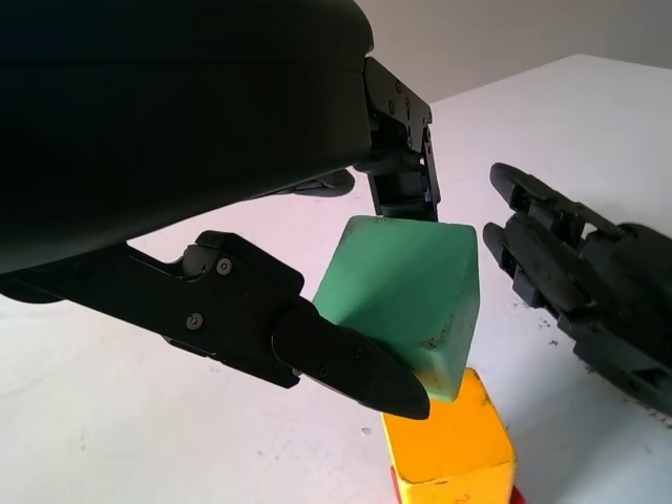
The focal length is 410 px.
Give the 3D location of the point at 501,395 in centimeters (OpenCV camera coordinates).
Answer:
(10.7, 9.5, 26.3)

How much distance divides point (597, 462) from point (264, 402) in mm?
207

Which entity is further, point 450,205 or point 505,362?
point 450,205

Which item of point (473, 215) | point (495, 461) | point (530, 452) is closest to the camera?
point (495, 461)

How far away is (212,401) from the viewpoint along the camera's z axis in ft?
0.991

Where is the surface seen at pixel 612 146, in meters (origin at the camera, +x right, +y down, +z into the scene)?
(0.289, -0.106, 0.425)

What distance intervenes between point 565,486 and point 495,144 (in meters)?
0.362

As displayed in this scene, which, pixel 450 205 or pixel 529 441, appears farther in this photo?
pixel 450 205

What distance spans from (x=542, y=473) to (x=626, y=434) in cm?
5.5

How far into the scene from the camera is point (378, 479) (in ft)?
0.791

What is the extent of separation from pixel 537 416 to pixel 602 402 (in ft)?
0.132

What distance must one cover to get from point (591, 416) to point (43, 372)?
1.415 ft

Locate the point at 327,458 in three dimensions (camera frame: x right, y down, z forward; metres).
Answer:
(-0.005, 0.131, 0.255)

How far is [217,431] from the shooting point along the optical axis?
0.284 metres

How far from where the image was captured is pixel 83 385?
1.122ft

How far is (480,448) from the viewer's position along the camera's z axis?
160 millimetres

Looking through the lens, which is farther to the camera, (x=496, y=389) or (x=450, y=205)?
(x=450, y=205)

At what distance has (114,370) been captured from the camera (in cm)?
34.7

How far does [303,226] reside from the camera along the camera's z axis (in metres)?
0.435

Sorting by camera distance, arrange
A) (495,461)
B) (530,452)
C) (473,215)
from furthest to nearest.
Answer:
(473,215) → (530,452) → (495,461)

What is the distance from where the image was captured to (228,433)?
0.921 feet

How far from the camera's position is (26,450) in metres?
0.307

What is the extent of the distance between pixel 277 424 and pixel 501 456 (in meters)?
0.162
